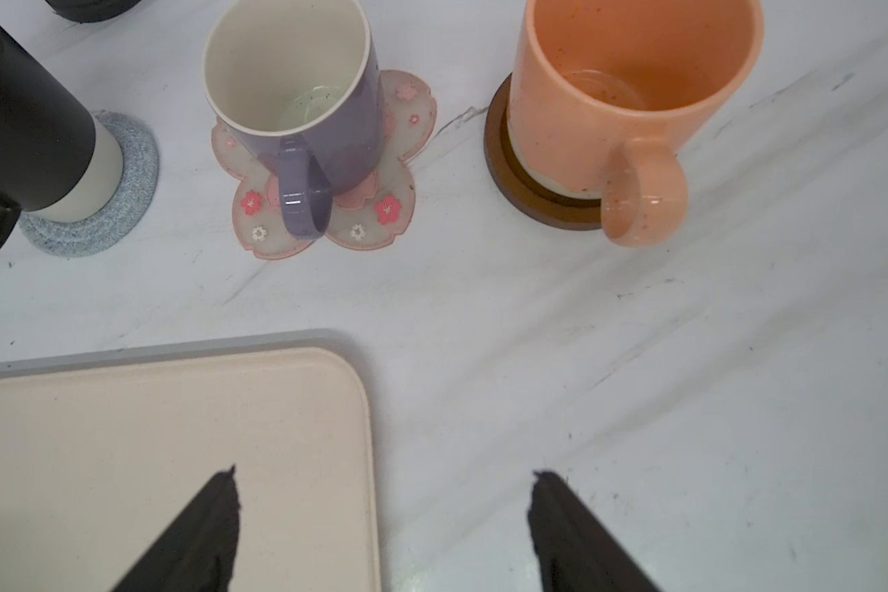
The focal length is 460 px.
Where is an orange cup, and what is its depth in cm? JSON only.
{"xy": [644, 20], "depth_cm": 22.8}
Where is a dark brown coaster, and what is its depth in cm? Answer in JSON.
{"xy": [563, 212], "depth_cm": 25.9}
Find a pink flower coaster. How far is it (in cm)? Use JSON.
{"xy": [373, 209], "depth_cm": 28.7}
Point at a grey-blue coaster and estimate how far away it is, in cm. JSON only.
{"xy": [80, 238], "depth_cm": 30.8}
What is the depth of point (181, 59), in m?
0.345
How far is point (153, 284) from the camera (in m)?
0.296
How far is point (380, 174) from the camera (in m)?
0.293
